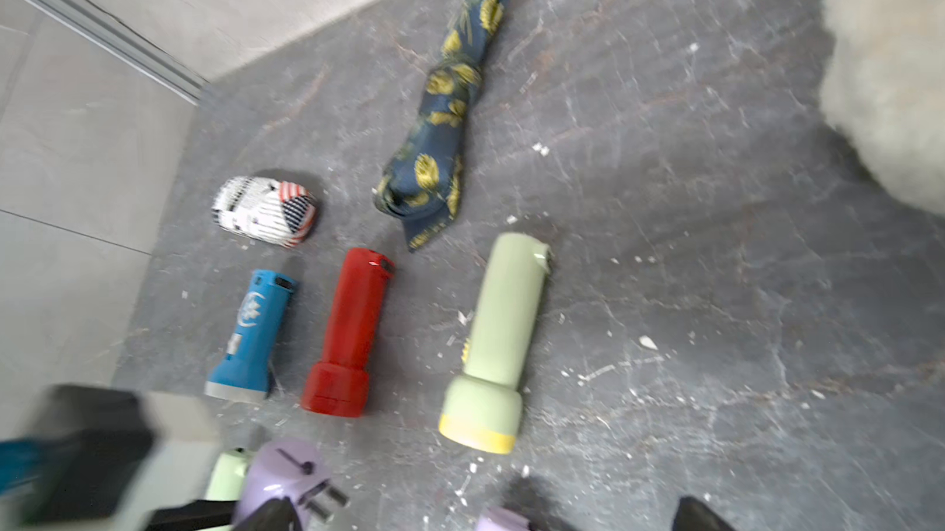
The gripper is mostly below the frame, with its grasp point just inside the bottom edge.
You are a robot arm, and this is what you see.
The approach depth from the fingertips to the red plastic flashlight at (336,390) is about 15.8 centimetres.
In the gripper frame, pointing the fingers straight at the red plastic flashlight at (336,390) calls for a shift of 11.1 centimetres to the left and 9.5 centimetres down.
